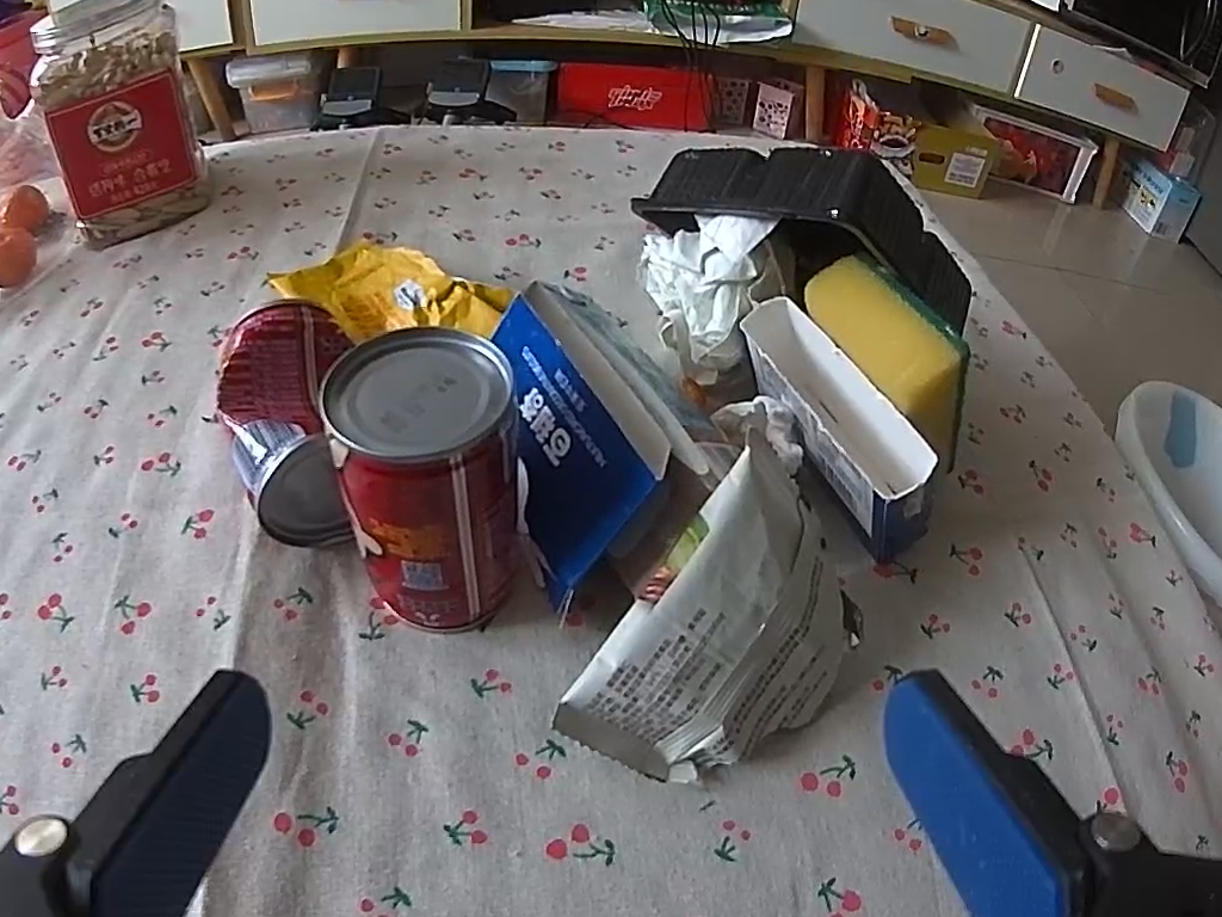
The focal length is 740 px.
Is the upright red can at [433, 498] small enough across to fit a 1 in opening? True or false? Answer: false
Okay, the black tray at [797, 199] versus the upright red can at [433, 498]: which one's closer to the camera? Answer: the upright red can
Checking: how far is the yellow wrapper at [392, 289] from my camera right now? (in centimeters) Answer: about 32.5 cm
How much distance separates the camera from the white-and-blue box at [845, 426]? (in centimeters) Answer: about 23.2 cm
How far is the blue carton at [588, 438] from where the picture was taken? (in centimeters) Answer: about 21.2 cm
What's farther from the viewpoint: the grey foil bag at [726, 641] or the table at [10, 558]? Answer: the table
